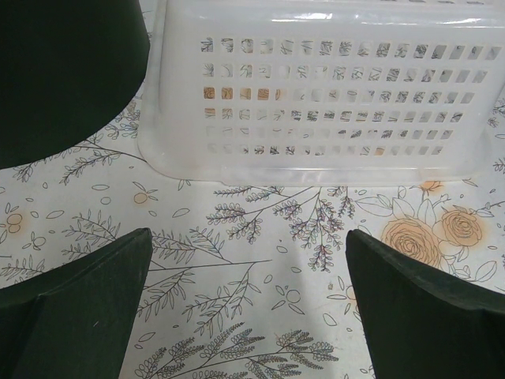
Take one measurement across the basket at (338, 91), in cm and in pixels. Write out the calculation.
Physical size ≈ 24.3 cm
Edges: (144, 92), (499, 92)
Size in the image = 499 - 144 = 355 px
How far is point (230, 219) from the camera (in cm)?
22.0
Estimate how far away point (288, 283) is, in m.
0.202
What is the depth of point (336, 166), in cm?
23.7
